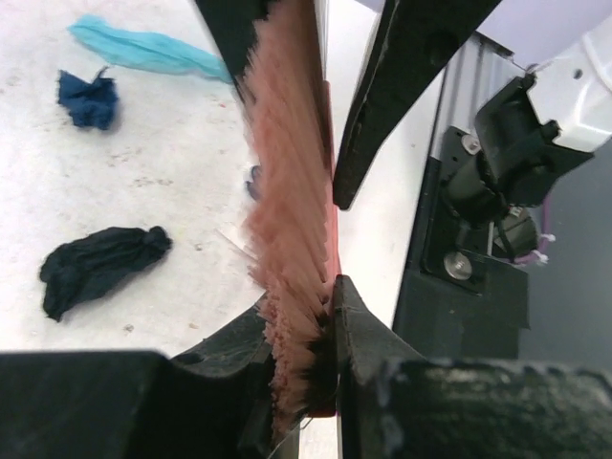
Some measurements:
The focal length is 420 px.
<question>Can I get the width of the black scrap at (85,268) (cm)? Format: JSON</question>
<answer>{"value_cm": 4.0}</answer>
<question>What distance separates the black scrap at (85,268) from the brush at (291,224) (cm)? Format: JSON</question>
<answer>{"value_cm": 24.8}</answer>
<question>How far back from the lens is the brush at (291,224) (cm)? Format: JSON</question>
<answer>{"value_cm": 9.8}</answer>
